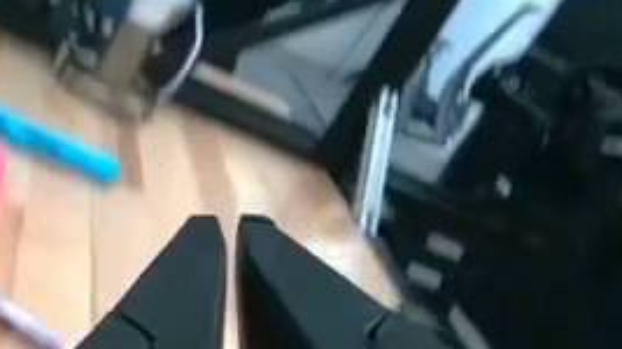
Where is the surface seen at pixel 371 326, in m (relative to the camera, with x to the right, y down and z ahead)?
(0.005, 0.014, 0.075)

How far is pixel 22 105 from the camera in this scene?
0.549 meters

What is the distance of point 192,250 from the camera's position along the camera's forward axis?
0.093 metres

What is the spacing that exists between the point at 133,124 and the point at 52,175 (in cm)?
16.4

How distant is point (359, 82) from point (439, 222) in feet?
0.624

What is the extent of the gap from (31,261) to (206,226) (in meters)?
0.326

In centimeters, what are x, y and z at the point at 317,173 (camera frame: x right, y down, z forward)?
(0.3, -0.2, 81.0)

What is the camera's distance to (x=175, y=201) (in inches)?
22.17

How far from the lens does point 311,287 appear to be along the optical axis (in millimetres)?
84

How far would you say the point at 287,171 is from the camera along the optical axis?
761mm

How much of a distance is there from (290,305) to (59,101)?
0.562 metres

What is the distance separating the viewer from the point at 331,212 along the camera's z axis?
72.8 centimetres

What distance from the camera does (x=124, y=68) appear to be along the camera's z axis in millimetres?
643

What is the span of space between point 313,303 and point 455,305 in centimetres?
88.9

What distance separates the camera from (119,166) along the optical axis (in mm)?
561

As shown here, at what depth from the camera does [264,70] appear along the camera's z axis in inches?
153.45

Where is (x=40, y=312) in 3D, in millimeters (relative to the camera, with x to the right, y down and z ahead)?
(-135, 70, 365)
